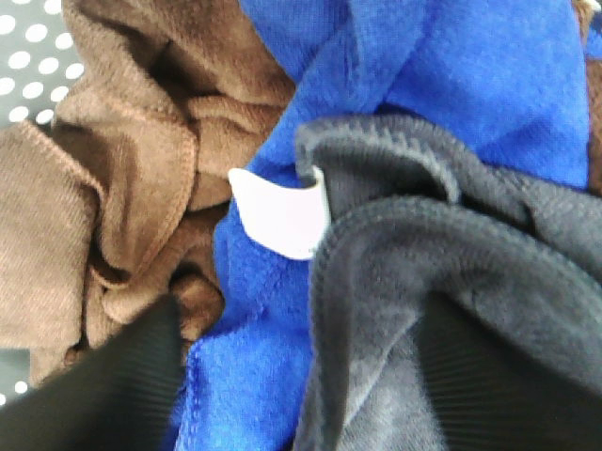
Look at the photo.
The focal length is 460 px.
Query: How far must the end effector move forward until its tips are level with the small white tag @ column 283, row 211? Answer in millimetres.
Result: Approx. 11 mm
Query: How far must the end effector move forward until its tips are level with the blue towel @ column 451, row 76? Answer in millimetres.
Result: Approx. 10 mm
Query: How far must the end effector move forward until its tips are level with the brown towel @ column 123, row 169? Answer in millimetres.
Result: Approx. 56 mm
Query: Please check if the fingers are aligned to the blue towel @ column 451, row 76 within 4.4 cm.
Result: No
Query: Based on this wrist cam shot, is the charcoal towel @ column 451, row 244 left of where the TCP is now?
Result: No
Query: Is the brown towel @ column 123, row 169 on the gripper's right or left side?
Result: Left
